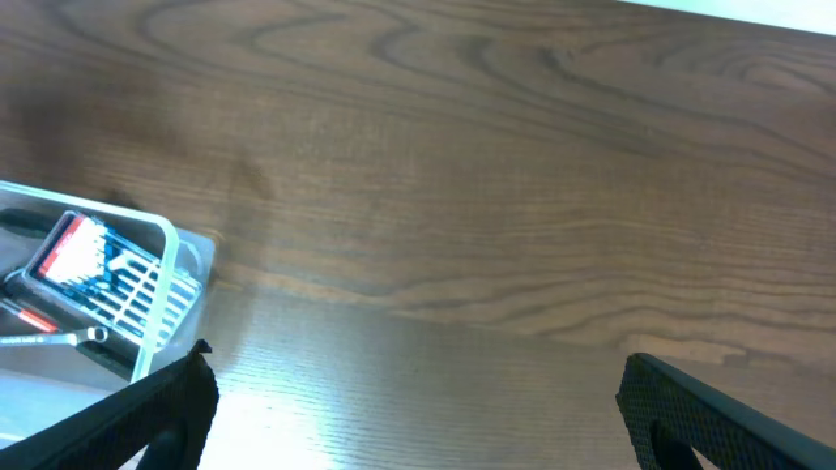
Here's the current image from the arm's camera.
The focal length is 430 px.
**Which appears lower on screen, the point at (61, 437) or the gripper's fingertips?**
the point at (61, 437)

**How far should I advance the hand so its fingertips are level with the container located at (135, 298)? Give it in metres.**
0.241 metres

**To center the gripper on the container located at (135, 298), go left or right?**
left

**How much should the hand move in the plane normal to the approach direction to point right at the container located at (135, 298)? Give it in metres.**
left 0.248 metres, then down 0.136 metres

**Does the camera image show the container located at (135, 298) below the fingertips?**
no

